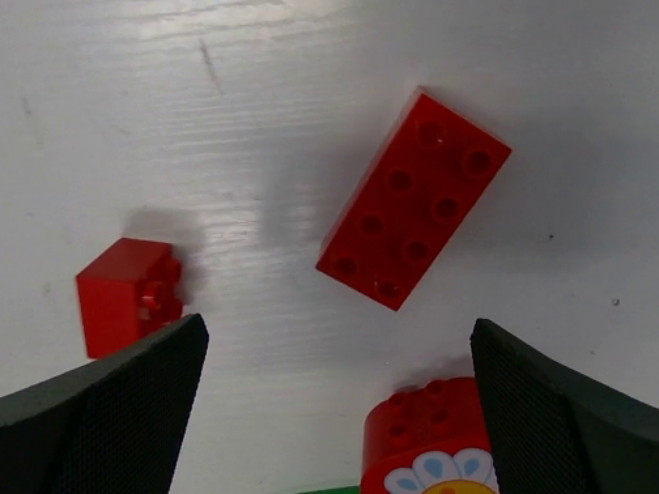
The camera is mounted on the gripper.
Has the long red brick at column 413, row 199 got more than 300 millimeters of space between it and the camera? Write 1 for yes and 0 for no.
0
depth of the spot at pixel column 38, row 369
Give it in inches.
8.6
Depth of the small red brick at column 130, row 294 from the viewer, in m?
0.162
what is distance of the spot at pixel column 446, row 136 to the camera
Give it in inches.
5.6
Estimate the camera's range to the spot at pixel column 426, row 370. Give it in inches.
7.8
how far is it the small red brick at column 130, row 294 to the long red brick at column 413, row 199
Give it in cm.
9.2
